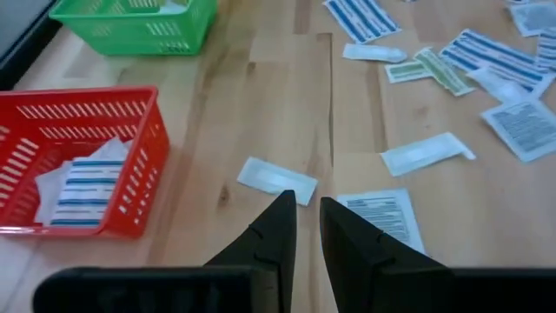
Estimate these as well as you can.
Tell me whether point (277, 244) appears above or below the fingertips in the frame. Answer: below
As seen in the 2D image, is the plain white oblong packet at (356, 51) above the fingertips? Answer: yep
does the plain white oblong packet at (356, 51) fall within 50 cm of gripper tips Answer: yep
